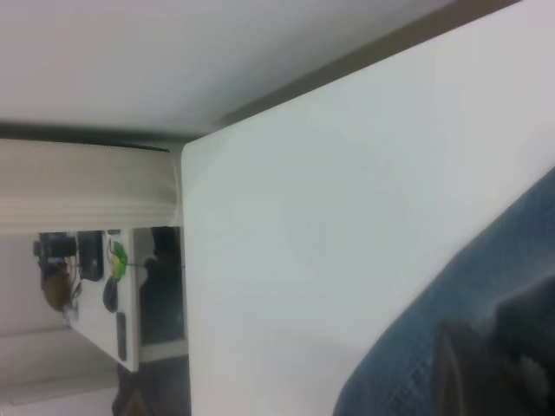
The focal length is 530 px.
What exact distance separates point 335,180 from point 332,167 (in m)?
0.01

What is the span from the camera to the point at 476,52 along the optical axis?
371 mm

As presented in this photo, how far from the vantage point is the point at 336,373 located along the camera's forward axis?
50.2 cm

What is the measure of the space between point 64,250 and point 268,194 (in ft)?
6.35

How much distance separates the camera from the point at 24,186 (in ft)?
2.59

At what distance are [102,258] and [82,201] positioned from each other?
108.8 cm

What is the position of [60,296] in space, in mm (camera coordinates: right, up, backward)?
(-993, -389, -2483)

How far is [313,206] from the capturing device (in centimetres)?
52.6

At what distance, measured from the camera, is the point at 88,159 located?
85.1 cm

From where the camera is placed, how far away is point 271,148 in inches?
23.20

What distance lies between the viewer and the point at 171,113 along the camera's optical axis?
803 mm

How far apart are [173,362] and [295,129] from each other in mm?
1439

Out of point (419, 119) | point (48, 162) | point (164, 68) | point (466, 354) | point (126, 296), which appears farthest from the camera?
point (126, 296)

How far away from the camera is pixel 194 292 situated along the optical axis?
792 millimetres

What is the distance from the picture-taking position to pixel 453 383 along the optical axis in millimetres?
100

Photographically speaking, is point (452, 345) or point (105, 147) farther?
point (105, 147)

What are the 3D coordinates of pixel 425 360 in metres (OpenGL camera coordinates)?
(0.114, -0.110, -0.398)

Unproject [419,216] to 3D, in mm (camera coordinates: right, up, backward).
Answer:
(113, -2, -409)

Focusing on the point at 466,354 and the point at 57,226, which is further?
the point at 57,226

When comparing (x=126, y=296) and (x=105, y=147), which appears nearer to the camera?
(x=105, y=147)

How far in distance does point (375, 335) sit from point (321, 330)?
7.9cm

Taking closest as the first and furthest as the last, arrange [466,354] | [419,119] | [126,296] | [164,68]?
[466,354], [419,119], [164,68], [126,296]

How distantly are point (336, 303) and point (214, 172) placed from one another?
0.967 ft
